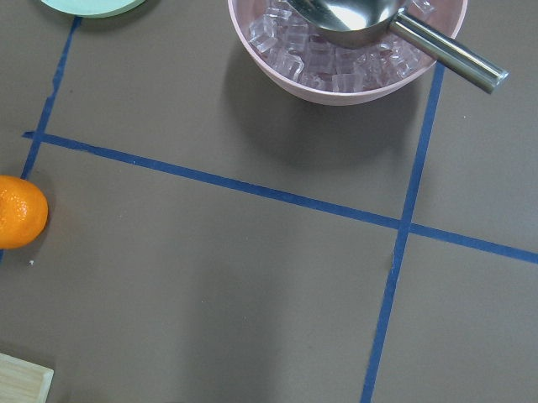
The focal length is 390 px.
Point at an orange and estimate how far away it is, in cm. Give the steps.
Location: (23, 203)
Edge pixels: (23, 180), (23, 244)
Apparent size = 244 - 180 = 64 px
Actual size ≈ 6.4 cm
Depth = focal length × actual size / apparent size = 390 × 6.4 / 64 = 39.0 cm
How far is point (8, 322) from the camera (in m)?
0.400
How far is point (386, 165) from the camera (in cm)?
39.5
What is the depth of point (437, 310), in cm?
37.5
